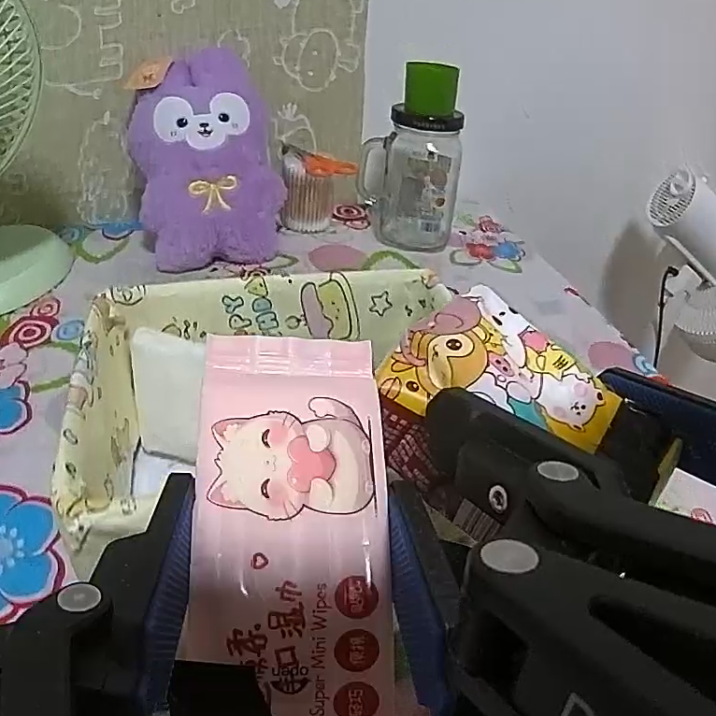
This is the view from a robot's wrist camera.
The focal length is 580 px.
If someone meant to list the pink wipes pack and the green lid from left to right but mistakenly went right to left, which would they name first, the green lid or the pink wipes pack?
Answer: the green lid
If the purple plush toy slid sideways at a constant speed, which way, left or right, would get it out of the photo later?
Answer: right
Suppose a leash fixed at the camera lets a toy go as far as the pink wipes pack at most. Could the toy get to the purple plush toy?
Answer: no
If the purple plush toy is handed over to where the green lid sits, which way does it travel in the image, right or left?
Answer: right
Suppose the purple plush toy and the pink wipes pack were shifted, keeping their distances from the camera, so it looked straight through both. Which would be at the back, the pink wipes pack or the purple plush toy?
Answer: the purple plush toy
